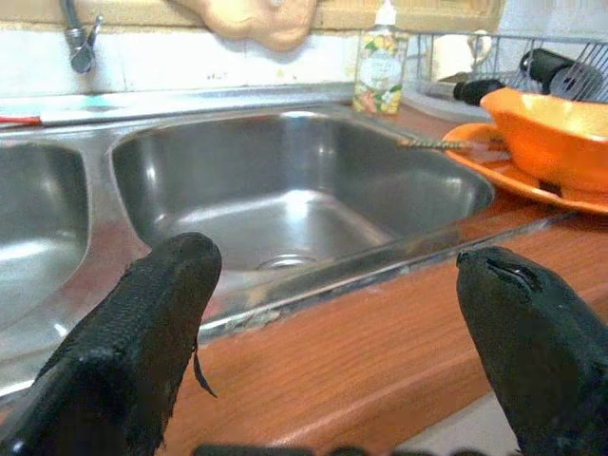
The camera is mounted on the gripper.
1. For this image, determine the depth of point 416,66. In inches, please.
29.8 in
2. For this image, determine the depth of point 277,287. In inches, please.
8.6 in
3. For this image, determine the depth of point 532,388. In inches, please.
2.8 in
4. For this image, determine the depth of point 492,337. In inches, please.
3.3 in
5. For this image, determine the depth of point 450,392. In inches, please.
7.3 in
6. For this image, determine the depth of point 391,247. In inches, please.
10.3 in
